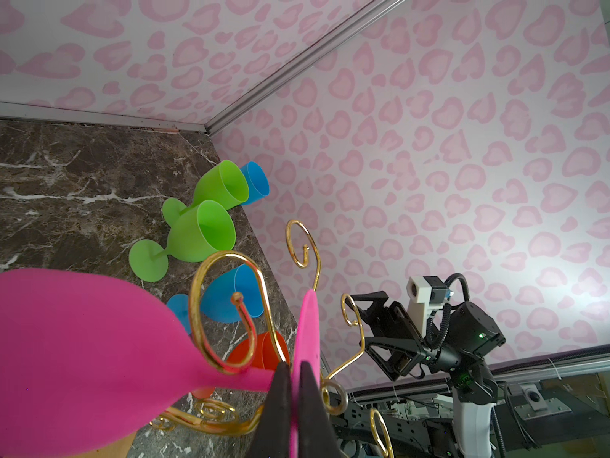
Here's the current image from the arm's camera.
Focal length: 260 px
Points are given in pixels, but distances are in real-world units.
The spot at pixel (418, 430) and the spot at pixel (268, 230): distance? The straight-line distance between the spot at pixel (418, 430) and the spot at pixel (268, 230) is 64.1 cm.
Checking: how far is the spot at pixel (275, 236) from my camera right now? Looking through the camera, the spot at pixel (275, 236) is about 89.2 cm away.
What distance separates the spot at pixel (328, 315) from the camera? From the look of it, the spot at pixel (328, 315) is 92.5 cm from the camera.
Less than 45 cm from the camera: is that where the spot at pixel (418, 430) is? No.
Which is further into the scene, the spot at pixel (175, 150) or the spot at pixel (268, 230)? Of the pair the spot at pixel (175, 150) and the spot at pixel (268, 230), the one farther out is the spot at pixel (268, 230).
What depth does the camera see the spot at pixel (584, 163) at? The range from the camera to the spot at pixel (584, 163) is 65.6 cm.
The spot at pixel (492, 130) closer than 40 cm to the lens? No.
